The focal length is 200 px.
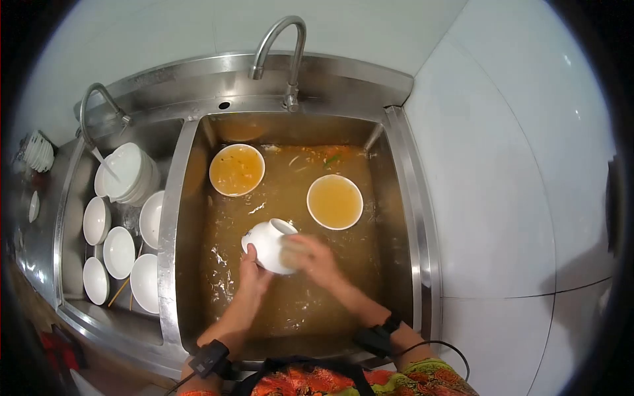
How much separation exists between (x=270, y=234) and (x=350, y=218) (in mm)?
227

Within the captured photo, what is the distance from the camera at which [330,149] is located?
2.066ft

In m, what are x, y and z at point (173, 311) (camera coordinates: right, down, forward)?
(-0.278, 0.212, 0.296)

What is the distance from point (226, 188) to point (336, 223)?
1.081 feet

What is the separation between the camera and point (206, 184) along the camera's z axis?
0.538 m

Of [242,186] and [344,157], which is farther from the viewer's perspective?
[344,157]

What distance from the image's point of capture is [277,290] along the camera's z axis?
499 millimetres

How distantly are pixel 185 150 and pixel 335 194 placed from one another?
0.414m

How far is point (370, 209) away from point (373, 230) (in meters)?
0.065

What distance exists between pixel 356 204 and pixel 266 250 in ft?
0.929

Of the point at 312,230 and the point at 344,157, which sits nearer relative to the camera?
the point at 312,230

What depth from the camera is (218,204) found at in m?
0.535

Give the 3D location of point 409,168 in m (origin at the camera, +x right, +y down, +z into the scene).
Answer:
(0.252, -0.097, 0.474)

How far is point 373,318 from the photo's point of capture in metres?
0.306

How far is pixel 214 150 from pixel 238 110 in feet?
0.550

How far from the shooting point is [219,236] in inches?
19.94

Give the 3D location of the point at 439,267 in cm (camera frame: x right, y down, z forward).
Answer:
(30.5, 14.7, 39.9)

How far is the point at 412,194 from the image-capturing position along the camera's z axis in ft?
1.486

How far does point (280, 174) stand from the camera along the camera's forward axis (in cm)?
59.8

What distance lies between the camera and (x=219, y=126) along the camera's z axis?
50.5cm
